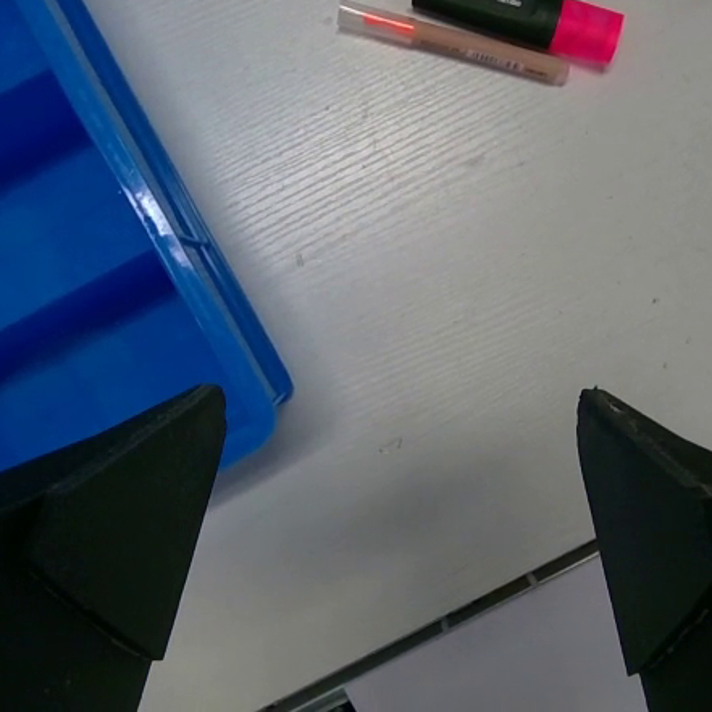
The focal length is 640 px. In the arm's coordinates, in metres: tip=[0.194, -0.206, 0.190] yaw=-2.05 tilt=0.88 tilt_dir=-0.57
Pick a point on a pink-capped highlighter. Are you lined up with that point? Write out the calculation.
Pink-capped highlighter: at (531, 16)
Where the gripper would land if lowered vertically: (378, 358)
Gap right in the image ≈ 0.076 m
Gap up in the image ≈ 0.169 m
Image right, in the arm's axes = (cos(yaw), sin(yaw)) = (cos(-2.05), sin(-2.05)) = (-0.461, -0.887)
Image up, in the arm's axes = (-sin(yaw), cos(yaw)) = (0.887, -0.461)
Move = gap right * image right + gap up * image up = 0.076 * (-0.461, -0.887) + 0.169 * (0.887, -0.461) = (0.115, -0.145) m
Goal = tip + move = (0.194, -0.206) + (0.115, -0.145) = (0.309, -0.351) m
Length of the move = sqrt(0.115^2 + (-0.145)^2) = 0.185 m
Lined up (within 0.02 m)? 0.185 >= 0.02, so no
